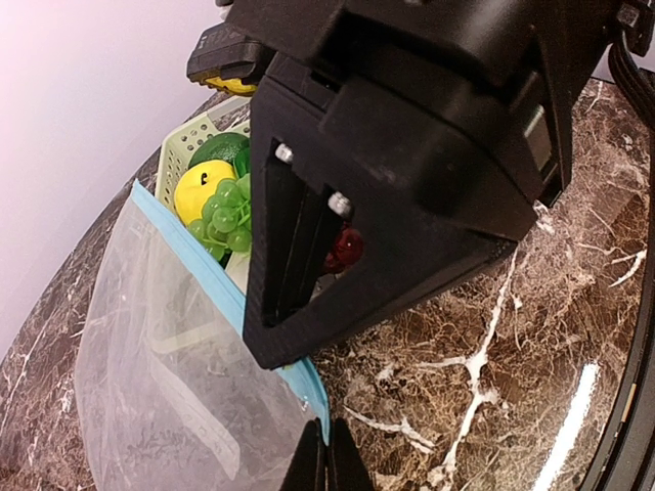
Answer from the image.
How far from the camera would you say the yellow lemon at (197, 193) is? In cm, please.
From where the picture was taken, the yellow lemon at (197, 193) is about 32.3 cm away.
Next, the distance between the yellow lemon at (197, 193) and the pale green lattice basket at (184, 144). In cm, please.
A straight line from the yellow lemon at (197, 193) to the pale green lattice basket at (184, 144) would be 12.2 cm long.
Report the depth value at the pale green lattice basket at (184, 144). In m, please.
The depth of the pale green lattice basket at (184, 144) is 0.405 m.
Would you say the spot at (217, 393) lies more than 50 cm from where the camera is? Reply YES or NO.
NO
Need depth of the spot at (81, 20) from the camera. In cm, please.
The spot at (81, 20) sits 40.0 cm from the camera.
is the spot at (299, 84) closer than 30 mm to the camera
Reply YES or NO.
NO
